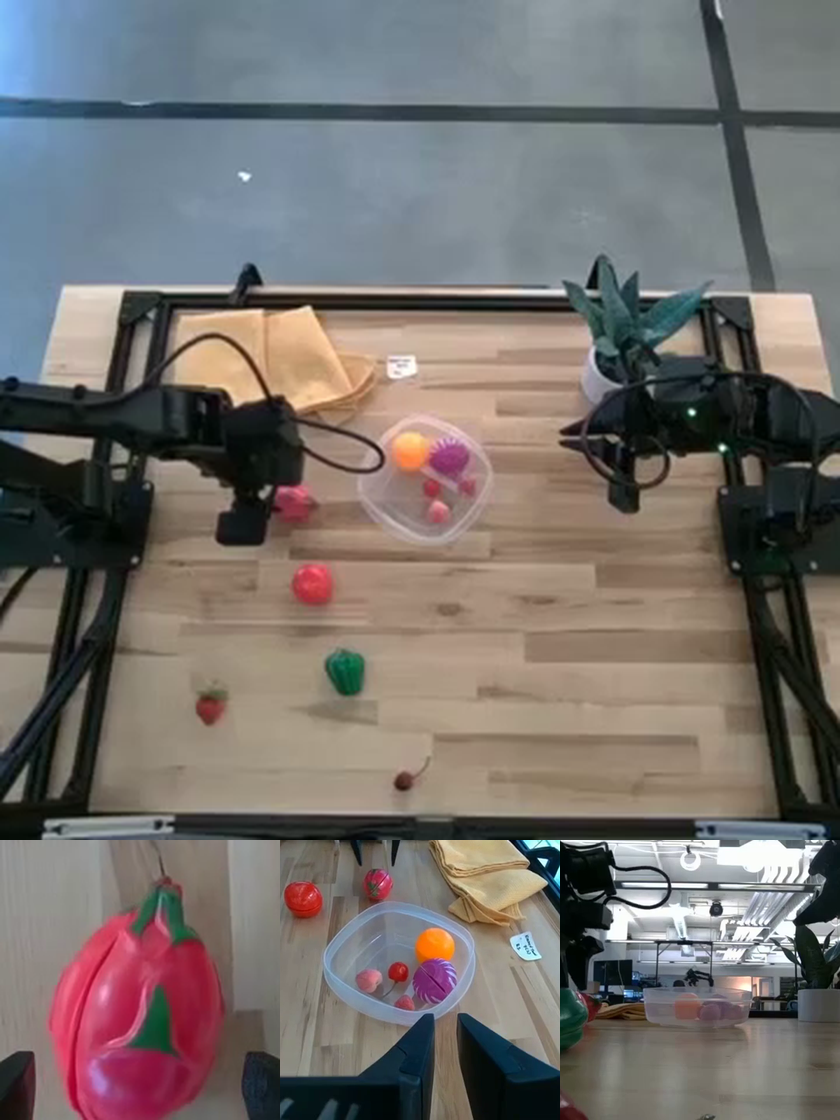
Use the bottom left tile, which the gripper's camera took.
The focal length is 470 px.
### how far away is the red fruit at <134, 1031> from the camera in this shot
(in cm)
11.1 cm.

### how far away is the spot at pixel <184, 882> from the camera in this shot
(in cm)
15.4 cm.

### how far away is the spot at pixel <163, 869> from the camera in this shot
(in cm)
15.3 cm.

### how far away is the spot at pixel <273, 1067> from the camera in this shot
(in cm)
9.8 cm.

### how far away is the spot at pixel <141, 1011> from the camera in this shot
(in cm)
11.1 cm.

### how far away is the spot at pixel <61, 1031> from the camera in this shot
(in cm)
11.9 cm.

